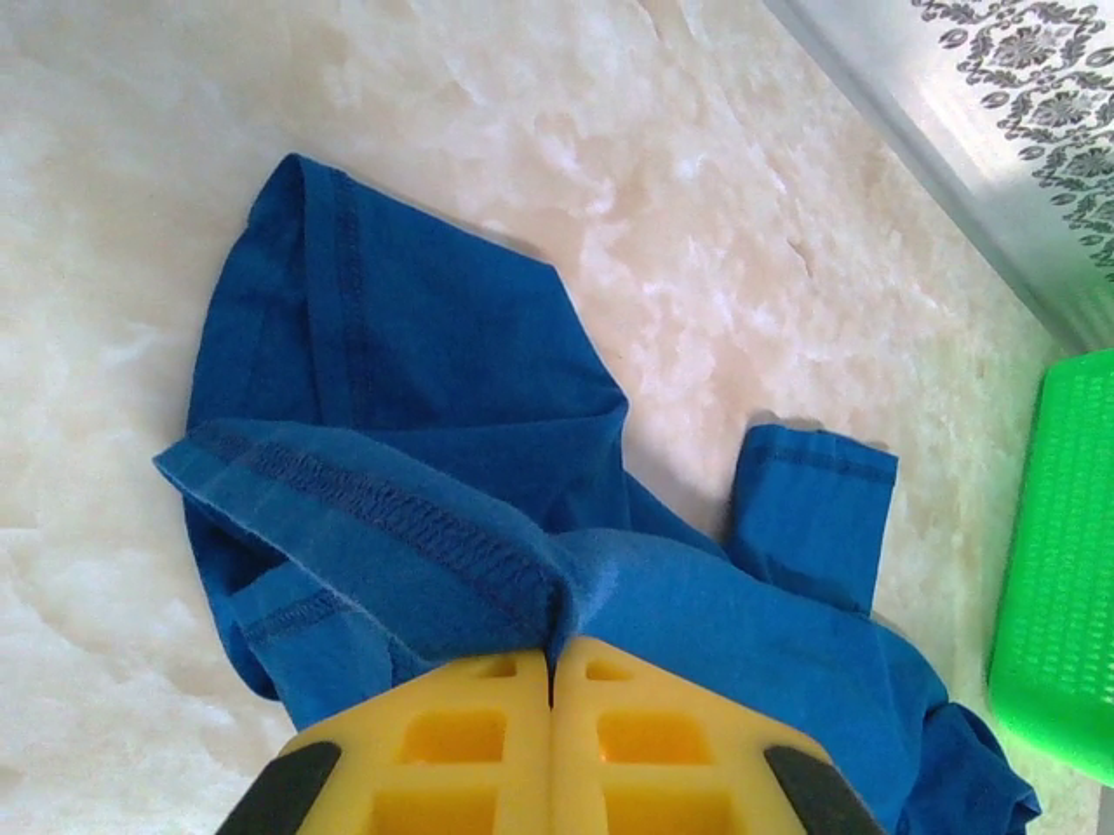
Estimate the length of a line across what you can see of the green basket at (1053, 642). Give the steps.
True span ≈ 29.8 cm
Opposite edges: (1051, 369), (1051, 752)
Span in pixels = 752 − 369 = 383 px
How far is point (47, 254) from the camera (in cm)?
19.4
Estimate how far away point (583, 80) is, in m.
0.303
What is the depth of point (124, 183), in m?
0.204
